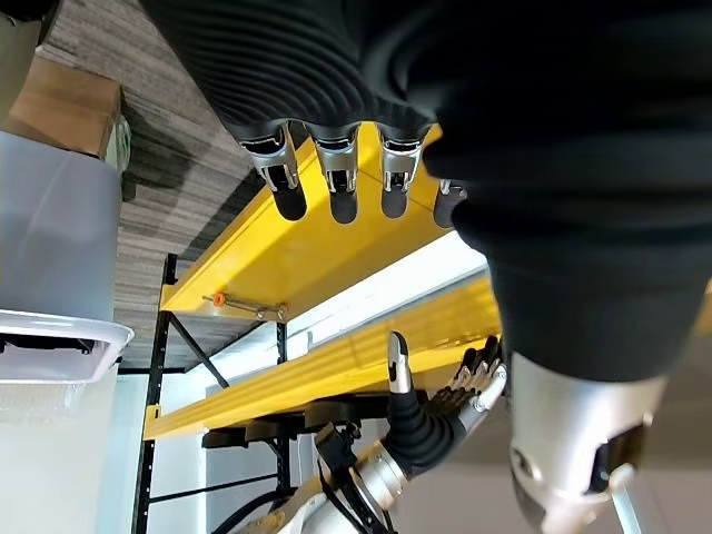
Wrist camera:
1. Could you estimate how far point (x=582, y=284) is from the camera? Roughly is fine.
6 cm.
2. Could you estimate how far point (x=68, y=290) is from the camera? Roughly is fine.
44 cm.
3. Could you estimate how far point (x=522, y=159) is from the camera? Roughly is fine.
5 cm.
